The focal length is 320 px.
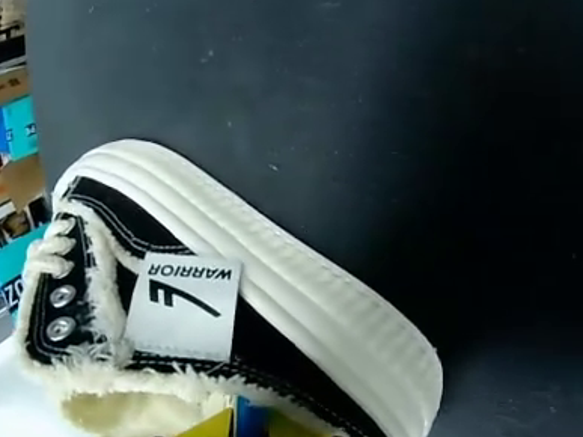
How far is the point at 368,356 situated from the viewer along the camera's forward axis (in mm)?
86

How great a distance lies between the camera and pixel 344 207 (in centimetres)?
10.1

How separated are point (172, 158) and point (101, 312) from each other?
81mm

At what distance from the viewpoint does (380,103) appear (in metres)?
0.08

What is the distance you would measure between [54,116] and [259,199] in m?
0.29

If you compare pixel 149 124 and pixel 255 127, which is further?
pixel 149 124

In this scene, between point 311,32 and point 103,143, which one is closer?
point 311,32

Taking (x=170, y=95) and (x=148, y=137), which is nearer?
(x=170, y=95)

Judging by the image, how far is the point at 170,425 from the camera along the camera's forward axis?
0.372 ft

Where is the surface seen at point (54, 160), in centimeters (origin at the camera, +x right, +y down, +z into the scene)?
(-29.3, -9.2, 31.9)

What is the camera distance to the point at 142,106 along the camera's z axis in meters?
0.15

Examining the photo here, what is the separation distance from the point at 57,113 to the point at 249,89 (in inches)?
10.64

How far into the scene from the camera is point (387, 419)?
0.07 metres

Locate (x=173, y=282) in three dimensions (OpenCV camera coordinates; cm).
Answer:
(-3.7, 2.0, 9.4)

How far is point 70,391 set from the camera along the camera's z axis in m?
0.07

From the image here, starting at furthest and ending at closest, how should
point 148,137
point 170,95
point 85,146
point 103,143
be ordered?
point 85,146 > point 103,143 > point 148,137 > point 170,95

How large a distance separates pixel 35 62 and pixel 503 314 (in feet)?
1.50

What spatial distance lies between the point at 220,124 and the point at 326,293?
0.08 metres

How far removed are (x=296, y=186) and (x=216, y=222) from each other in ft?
0.11

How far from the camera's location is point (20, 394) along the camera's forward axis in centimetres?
193.1

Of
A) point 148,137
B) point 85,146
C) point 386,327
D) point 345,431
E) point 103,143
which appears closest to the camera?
point 345,431

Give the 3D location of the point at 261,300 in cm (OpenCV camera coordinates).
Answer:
(-0.9, 2.5, 9.5)

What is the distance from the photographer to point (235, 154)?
0.12m
